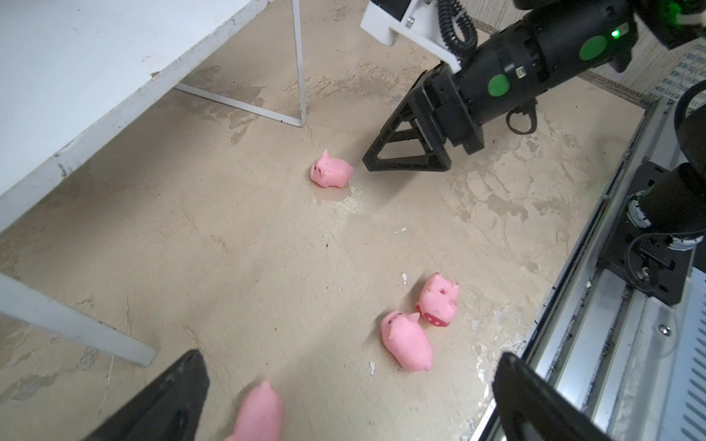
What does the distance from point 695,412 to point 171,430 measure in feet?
1.230

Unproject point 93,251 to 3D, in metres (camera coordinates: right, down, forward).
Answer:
(-0.245, 0.027, 0.274)

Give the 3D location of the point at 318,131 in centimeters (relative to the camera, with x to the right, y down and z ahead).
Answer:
(-4.7, -11.3, 38.0)

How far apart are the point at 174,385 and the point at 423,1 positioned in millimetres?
265

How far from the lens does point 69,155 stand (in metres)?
0.127

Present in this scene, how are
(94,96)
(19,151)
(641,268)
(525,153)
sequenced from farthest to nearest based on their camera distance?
(525,153) > (641,268) > (94,96) > (19,151)

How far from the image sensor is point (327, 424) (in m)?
0.221

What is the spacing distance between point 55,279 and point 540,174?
1.746 ft

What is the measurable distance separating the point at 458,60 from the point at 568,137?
30.0 cm

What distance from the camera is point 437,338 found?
0.258m

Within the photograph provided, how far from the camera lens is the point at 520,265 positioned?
0.985ft

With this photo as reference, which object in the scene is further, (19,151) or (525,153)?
(525,153)

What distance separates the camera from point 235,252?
28.4 cm

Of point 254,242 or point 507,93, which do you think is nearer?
point 507,93

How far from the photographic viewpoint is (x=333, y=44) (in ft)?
1.642

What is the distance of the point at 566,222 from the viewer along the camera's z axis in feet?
1.096

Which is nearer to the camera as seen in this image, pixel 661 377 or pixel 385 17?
pixel 385 17

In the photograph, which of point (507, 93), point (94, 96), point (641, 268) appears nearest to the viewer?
point (94, 96)

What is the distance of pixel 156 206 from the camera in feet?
0.992

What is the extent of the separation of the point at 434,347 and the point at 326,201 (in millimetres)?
173

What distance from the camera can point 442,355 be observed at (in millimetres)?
252

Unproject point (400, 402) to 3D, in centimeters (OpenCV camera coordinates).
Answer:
(3.7, 13.2, 23.2)

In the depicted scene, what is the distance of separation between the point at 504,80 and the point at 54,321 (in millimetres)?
307
